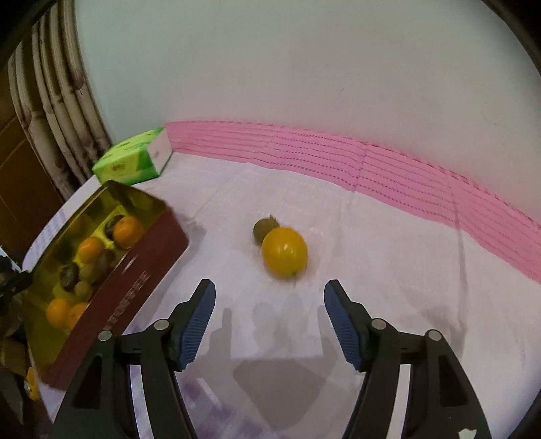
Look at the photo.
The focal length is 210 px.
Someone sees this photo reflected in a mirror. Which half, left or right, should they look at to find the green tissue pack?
Right
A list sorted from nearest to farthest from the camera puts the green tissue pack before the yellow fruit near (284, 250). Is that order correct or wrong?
Wrong
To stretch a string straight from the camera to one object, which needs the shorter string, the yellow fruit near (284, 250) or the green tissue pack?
The yellow fruit
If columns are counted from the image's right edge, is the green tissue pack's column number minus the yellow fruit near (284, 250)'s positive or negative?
Positive
